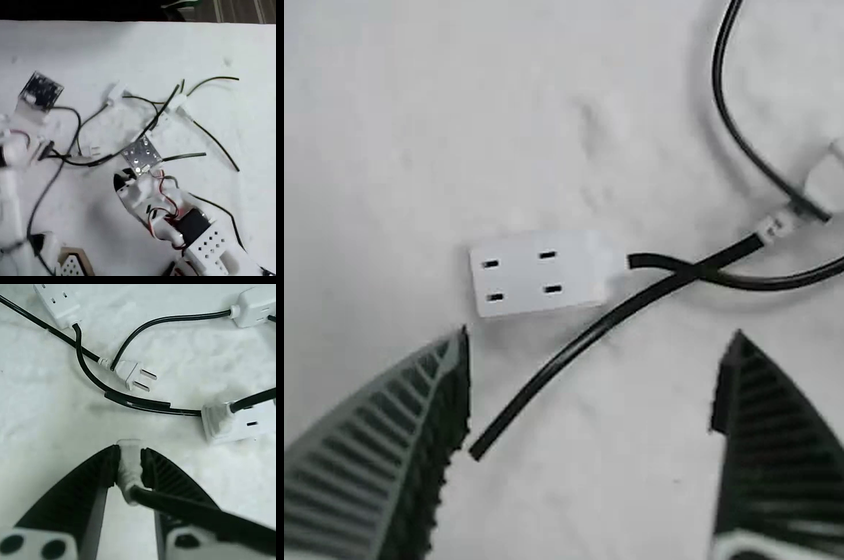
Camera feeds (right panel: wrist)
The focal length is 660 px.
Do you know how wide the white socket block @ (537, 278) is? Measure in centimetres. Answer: roughly 2.7 cm
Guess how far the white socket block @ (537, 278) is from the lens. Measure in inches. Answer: roughly 9.0 in
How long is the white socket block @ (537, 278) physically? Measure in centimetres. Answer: roughly 5.6 cm
